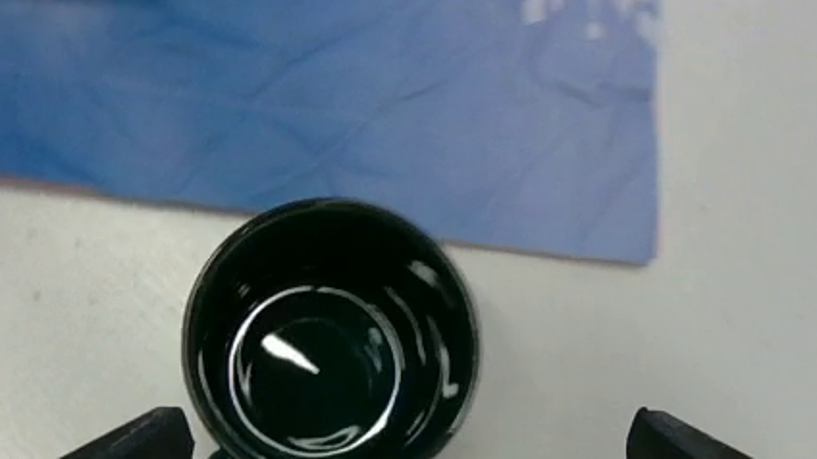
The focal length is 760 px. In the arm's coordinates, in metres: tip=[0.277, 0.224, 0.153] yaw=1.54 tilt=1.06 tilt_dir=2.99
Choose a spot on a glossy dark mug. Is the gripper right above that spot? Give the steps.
Glossy dark mug: pixel (334, 350)
Where the gripper would land: (330, 444)
Error right in the picture ≈ 0.001 m
Error up in the picture ≈ 0.037 m
Picture right, in the arm's axes = (cos(yaw), sin(yaw)) = (cos(1.54), sin(1.54)) = (0.031, 1.000)
Picture up, in the arm's axes = (-sin(yaw), cos(yaw)) = (-1.000, 0.031)
Move = error right · picture right + error up · picture up = 0.001 · (0.031, 1.000) + 0.037 · (-1.000, 0.031) = (-0.037, 0.002) m
New position = tip + move = (0.277, 0.224) + (-0.037, 0.002) = (0.240, 0.226) m
Distance to move = √((-0.037)² + 0.002²) = 0.037 m
Lined up (within 0.02 m)? 0.037 ≥ 0.02, so no
